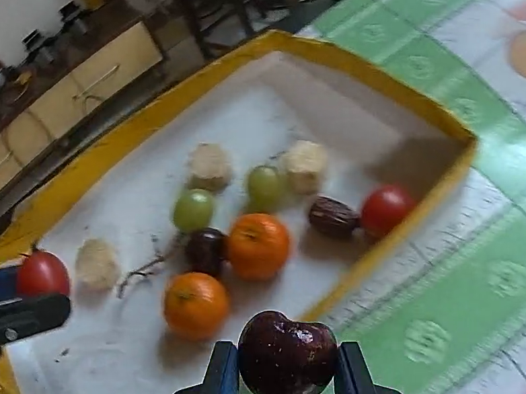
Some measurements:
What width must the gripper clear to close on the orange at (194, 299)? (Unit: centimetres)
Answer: 3.5 centimetres
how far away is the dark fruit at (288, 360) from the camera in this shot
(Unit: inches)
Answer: 4.4 inches
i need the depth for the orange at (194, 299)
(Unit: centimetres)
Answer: 20.7 centimetres
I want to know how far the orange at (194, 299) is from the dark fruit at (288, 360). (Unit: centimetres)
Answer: 10.5 centimetres
